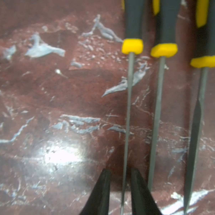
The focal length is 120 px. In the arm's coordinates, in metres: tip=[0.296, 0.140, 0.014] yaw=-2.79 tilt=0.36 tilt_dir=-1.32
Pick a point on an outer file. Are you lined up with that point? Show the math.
Outer file: at (129, 104)
Where the gripper would land: (120, 172)
Gap right in the picture ≈ 0.005 m
Gap up in the picture ≈ 0.052 m
Picture right, in the arm's axes = (cos(yaw), sin(yaw)) = (cos(-2.79), sin(-2.79)) = (-0.939, -0.344)
Picture up, in the arm's axes = (-sin(yaw), cos(yaw)) = (0.344, -0.939)
Move = gap right × picture right + gap up × picture up = 0.005 × (-0.939, -0.344) + 0.052 × (0.344, -0.939) = (0.013, -0.051) m
Target = tip + move = (0.296, 0.140) + (0.013, -0.051) = (0.309, 0.089) m
Distance to move = √(0.013² + (-0.051)²) = 0.053 m
Lined up (within 0.02 m)? 0.053 ≥ 0.02, so no
